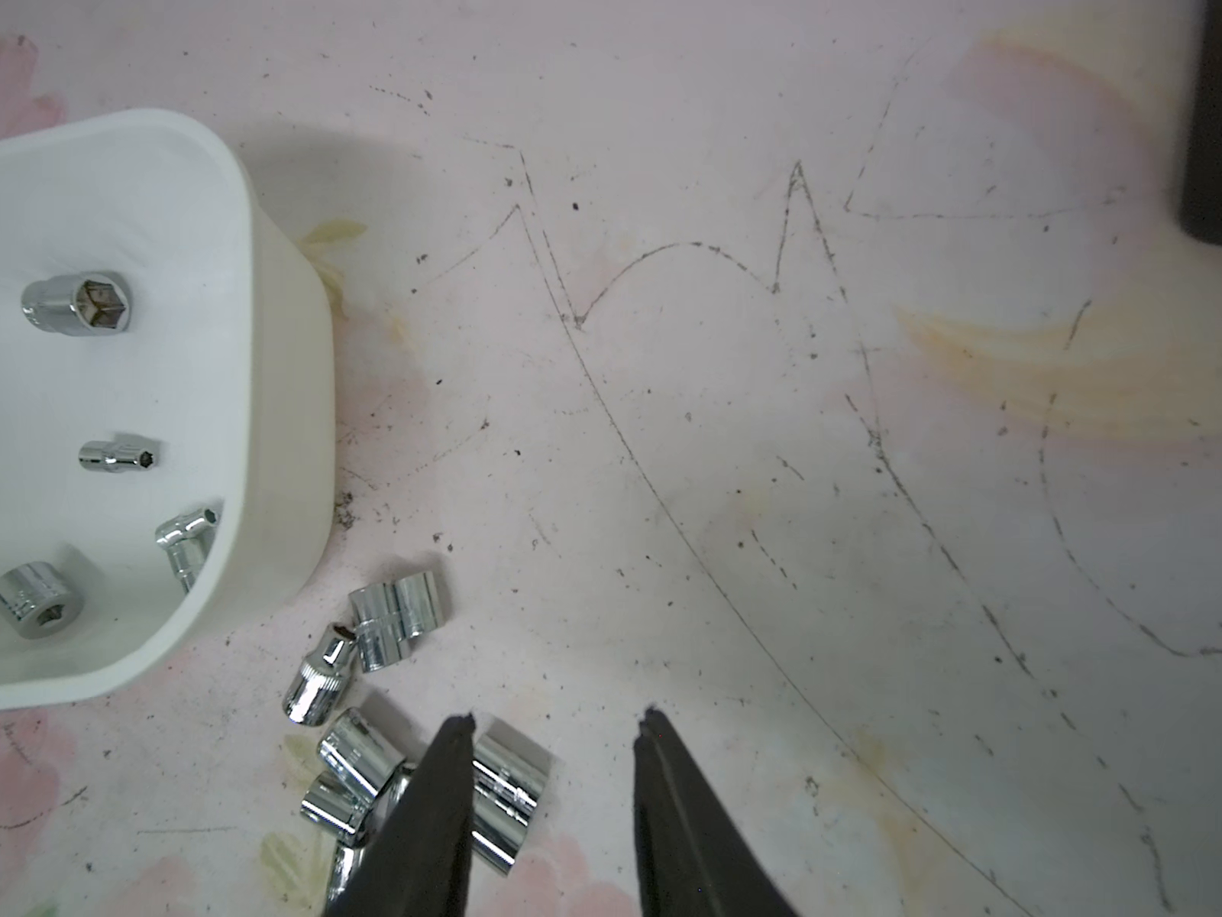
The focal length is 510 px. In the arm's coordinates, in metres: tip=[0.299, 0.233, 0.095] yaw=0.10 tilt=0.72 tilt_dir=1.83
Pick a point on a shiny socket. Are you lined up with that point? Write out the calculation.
Shiny socket: pixel (33, 597)
Spot straight below the gripper: (584, 673)
Error right in the image: about -0.206 m
Error up in the image: about 0.022 m
Image right, in the arm's axes = (cos(yaw), sin(yaw)) = (cos(0.10), sin(0.10)) = (0.995, 0.100)
Image up, in the arm's axes = (-sin(yaw), cos(yaw)) = (-0.100, 0.995)
Move = error right * image right + error up * image up = -0.206 * (0.995, 0.100) + 0.022 * (-0.100, 0.995) = (-0.207, 0.001) m
Goal = tip + move = (0.299, 0.233) + (-0.207, 0.001) = (0.092, 0.234) m
Length of the move = sqrt((-0.207)^2 + 0.001^2) = 0.207 m
Lined up (within 0.02 m)? 0.207 >= 0.02, so no
